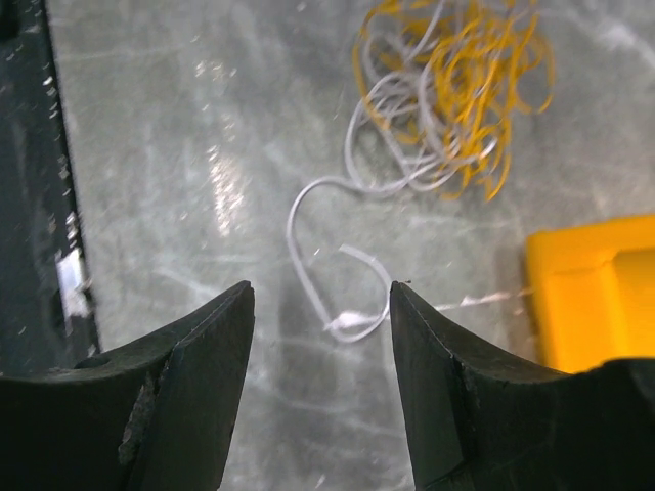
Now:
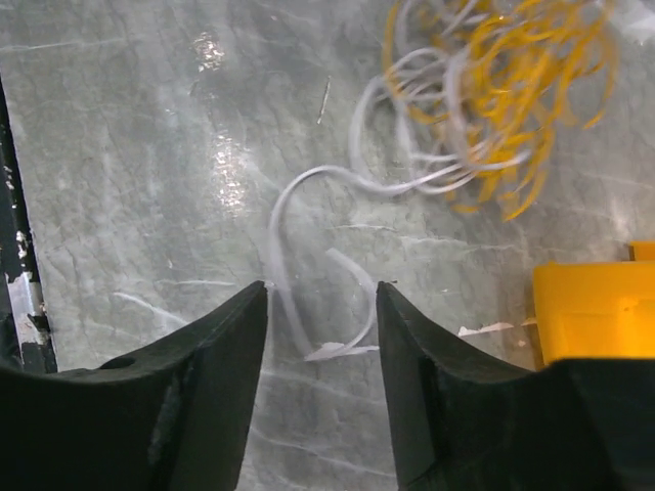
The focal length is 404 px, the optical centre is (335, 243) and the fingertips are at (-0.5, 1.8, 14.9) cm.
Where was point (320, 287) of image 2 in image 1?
[337, 261]
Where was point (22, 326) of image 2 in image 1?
[68, 300]
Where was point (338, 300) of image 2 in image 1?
[353, 274]
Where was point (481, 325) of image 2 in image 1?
[482, 295]
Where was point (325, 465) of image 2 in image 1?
[344, 426]
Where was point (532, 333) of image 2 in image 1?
[528, 302]
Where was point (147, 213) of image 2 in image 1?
[184, 197]
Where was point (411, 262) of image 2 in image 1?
[418, 238]
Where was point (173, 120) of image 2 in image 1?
[208, 116]
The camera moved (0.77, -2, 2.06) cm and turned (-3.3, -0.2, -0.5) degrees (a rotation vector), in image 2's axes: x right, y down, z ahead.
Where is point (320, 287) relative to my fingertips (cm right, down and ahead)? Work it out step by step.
In image 1: (337, 261)
Lens distortion: small
With the camera's turn undone = (337, 261) rotated by (3.3, 0.2, 0.5) degrees = (338, 238)
Parallax in y = 238 - 287 = -49 px
Pixels from centre = 238 - 243 = -5 px
Depth = (focal length * move down - pixels from centre * move ahead) / parallax = (404 * (-2) - (-5) * 2.06) / (-49) = (-808 - (-10.3)) / (-49) = -797.7 / (-49) = 16.3 cm
Right of the camera = (x - centre x) * depth / focal length = (320 - 335) * 16.3 / 404 = -0.6 cm
Down from the camera = (y - centre y) * depth / focal length = (287 - 243) * 16.3 / 404 = 1.8 cm
From the fingertips = (right, down, depth) - fingertips = (-0.6, 1.8, 16.3) - (-0.5, 1.8, 14.9) = (-0.1, 0.0, 1.4) cm
Would closing now pinch that exact spot? maybe
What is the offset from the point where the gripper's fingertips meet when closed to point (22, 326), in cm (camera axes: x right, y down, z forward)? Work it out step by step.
In image 1: (68, 300)
Lens distortion: small
With the camera's turn undone = (68, 300) rotated by (3.3, 0.2, 0.5) degrees = (71, 274)
Parallax in y = 274 - 326 = -52 px
Pixels from centre = 274 - 243 = 31 px
Depth = (focal length * move down - pixels from centre * move ahead) / parallax = (404 * (-2) - 31 * 2.06) / (-52) = (-808 - 63.86) / (-52) = -871.86 / (-52) = 16.8 cm
Right of the camera ≈ -13.2 cm
Down from the camera ≈ 3.5 cm
From the fingertips = (right, down, depth) - fingertips = (-13.2, 3.5, 16.8) - (-0.5, 1.8, 14.9) = (-12.7, 1.7, 1.9) cm
Would closing now pinch that exact spot? no
